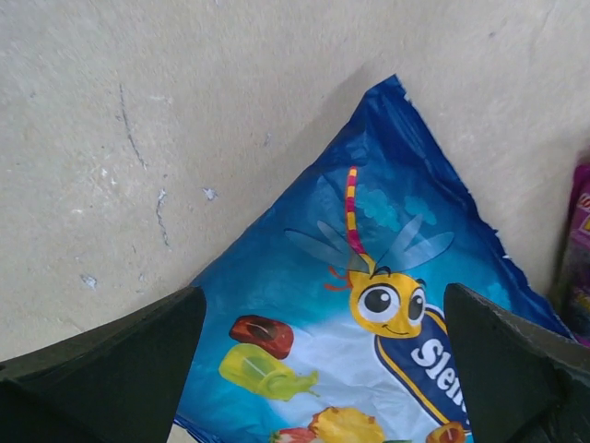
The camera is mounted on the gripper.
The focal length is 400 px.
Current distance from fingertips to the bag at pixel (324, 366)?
approx 2.1 in
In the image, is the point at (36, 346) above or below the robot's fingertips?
below
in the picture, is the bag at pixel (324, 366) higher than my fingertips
no
